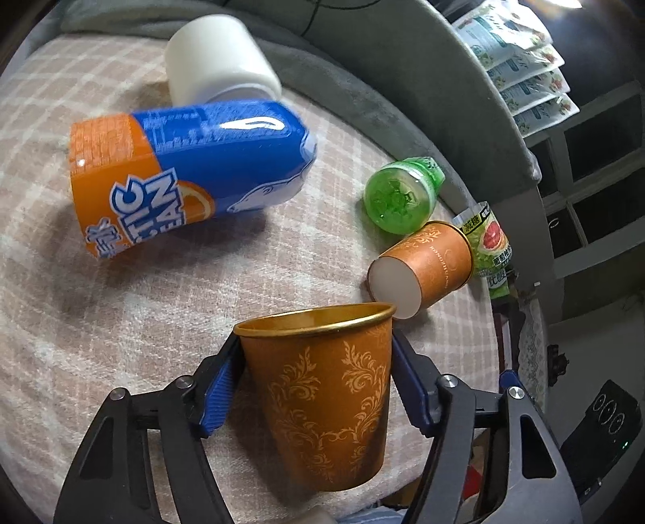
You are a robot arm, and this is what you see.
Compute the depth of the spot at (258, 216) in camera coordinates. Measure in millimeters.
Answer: 156 millimeters
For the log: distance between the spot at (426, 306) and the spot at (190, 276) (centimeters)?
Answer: 15.5 centimeters
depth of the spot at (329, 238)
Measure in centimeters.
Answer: 18.8 centimeters
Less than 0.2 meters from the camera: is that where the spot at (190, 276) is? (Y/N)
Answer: Y
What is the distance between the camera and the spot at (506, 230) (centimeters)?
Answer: 49.0 centimeters
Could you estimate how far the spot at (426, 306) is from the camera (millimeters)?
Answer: 167 millimeters
